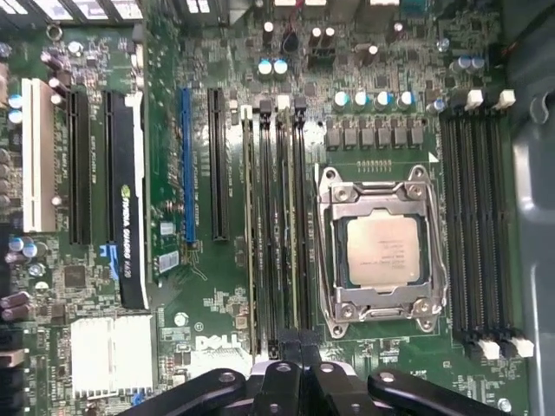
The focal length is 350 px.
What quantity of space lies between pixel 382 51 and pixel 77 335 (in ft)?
0.81

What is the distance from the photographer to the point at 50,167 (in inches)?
7.74

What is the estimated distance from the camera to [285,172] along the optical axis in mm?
208

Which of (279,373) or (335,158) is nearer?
(279,373)

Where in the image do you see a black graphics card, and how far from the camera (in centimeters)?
[126, 199], 13.6 centimeters

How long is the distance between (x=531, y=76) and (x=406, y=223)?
116 mm

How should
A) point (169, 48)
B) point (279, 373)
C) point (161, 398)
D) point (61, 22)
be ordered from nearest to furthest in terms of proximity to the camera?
1. point (161, 398)
2. point (279, 373)
3. point (169, 48)
4. point (61, 22)

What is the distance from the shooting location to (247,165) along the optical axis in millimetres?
203

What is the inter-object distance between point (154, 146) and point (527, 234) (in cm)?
22.1

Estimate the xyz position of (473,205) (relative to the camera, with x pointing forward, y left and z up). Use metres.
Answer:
(0.211, -0.122, 0.005)

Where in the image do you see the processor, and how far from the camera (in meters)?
(381, 252), 0.203 meters

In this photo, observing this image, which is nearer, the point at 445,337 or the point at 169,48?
the point at 169,48

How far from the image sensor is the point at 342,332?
0.21m

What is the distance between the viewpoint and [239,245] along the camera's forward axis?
206 mm

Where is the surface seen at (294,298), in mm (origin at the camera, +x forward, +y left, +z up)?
(205, -11, -51)

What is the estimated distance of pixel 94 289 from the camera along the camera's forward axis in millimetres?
201

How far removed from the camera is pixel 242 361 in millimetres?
204

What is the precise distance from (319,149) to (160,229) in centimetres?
11.0

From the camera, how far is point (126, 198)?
0.447 feet

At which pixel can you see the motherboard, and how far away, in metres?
(216, 286), 0.205 metres
